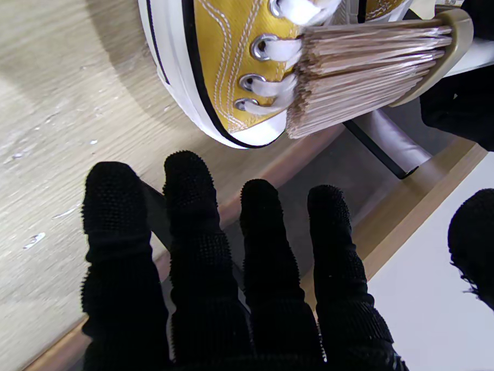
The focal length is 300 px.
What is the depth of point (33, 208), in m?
0.163
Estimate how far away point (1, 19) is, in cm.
9.0
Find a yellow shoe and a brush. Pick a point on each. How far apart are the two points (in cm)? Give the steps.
Yellow shoe: at (226, 47), depth ≈ 11.0 cm
Brush: at (370, 64), depth ≈ 13.6 cm
Difference across the image ≈ 6.3 cm
Depth difference = 13.6 - 11.0 = 2.6 cm
Distance = sqrt(difference across the image^2 + depth difference^2) = sqrt(6.3^2 + 2.6^2) = 6.8 cm
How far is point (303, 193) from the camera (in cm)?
46.7
